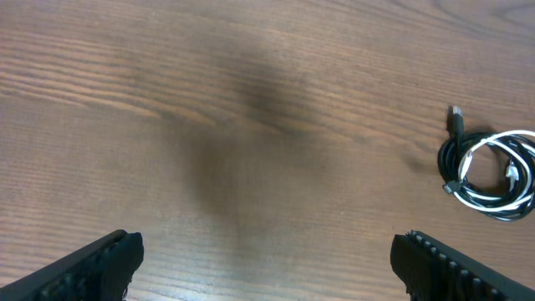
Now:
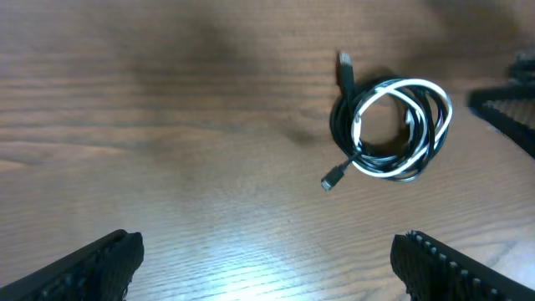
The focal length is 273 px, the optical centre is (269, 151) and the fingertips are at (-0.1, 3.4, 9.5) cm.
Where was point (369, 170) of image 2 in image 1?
[470, 202]
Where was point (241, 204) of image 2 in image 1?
[357, 198]
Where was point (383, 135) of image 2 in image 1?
[484, 181]
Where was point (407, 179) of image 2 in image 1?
[507, 219]
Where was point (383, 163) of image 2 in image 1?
[484, 200]
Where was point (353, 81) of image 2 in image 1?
[463, 129]
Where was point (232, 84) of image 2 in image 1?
[366, 107]
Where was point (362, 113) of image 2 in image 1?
[471, 153]
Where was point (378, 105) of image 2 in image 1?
[481, 156]
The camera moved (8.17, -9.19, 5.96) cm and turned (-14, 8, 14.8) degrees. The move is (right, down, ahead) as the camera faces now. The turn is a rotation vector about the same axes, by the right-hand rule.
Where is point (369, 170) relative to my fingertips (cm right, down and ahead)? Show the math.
In image 1: (470, 202)
Lens distortion: small
Corrected for the turn = (470, 202) rotated by (14, -8, -14.8) degrees = (415, 90)
Disparity in y = 90 − 170 = -80 px
Pixels from centre = 90 − 151 = -61 px
Depth = (focal length × move down − pixels from centre × move ahead) ÷ disparity = (273 × (-9.19) − (-61) × 5.96) ÷ (-80) = (-2508.87 − (-363.56)) ÷ (-80) = -2145.31 ÷ (-80) = 26.8 cm
Right of the camera = (x − centre x) × depth ÷ focal length = (369 − 269) × 26.8 ÷ 273 = 9.8 cm
Down from the camera = (y − centre y) × depth ÷ focal length = (170 − 151) × 26.8 ÷ 273 = 1.9 cm
From the fingertips = (right, down, depth) − fingertips = (9.8, 1.9, 26.8) − (-0.1, 3.4, 9.5) = (9.9, -1.5, 17.3) cm
Between the fingers? no
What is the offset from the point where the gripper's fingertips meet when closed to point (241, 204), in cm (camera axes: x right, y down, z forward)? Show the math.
In image 1: (357, 198)
Lens distortion: small
Corrected for the turn = (357, 198) rotated by (14, -8, -14.8) degrees = (317, 113)
Disparity in y = 113 − 204 = -91 px
Pixels from centre = 113 − 151 = -38 px
Depth = (focal length × move down − pixels from centre × move ahead) ÷ disparity = (273 × (-9.19) − (-38) × 5.96) ÷ (-91) = (-2508.87 − (-226.48)) ÷ (-91) = -2282.39 ÷ (-91) = 25.1 cm
Right of the camera = (x − centre x) × depth ÷ focal length = (241 − 269) × 25.1 ÷ 273 = -2.6 cm
Down from the camera = (y − centre y) × depth ÷ focal length = (204 − 151) × 25.1 ÷ 273 = 4.9 cm
From the fingertips = (right, down, depth) − fingertips = (-2.6, 4.9, 25.1) − (-0.1, 3.4, 9.5) = (-2.5, 1.5, 15.6) cm
Between the fingers? no
